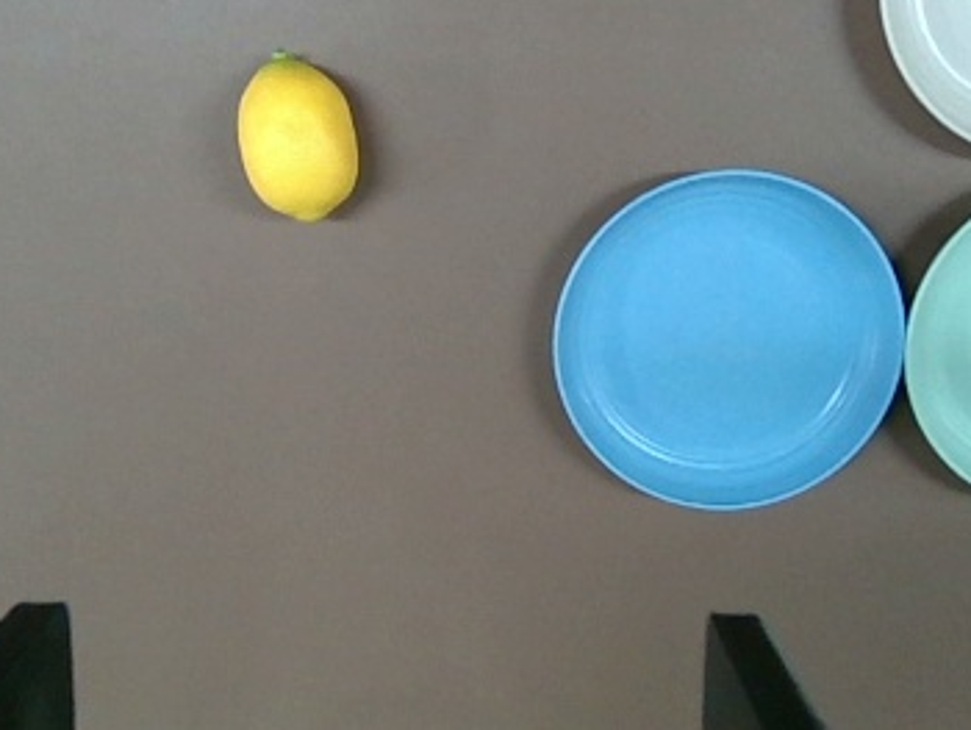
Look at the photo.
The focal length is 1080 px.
fingertips to the lemon at (298, 134): 0.07 metres to the left; 0.09 metres up; 0.41 metres forward.
